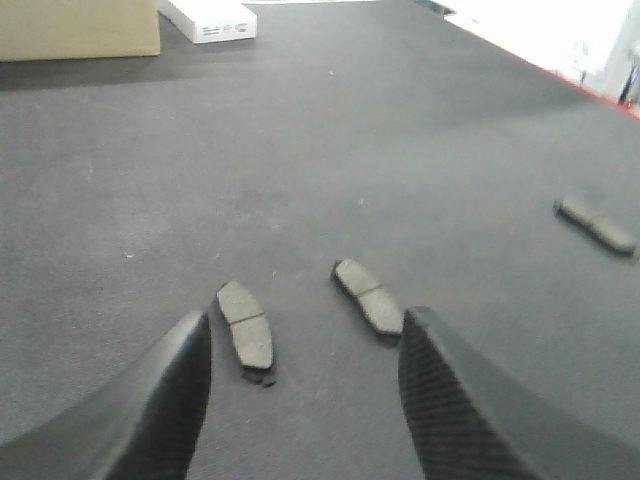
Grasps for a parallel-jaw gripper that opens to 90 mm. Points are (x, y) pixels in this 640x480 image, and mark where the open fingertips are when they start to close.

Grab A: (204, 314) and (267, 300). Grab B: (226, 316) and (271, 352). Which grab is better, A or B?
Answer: A

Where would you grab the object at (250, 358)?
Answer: [[216, 338], [276, 321]]

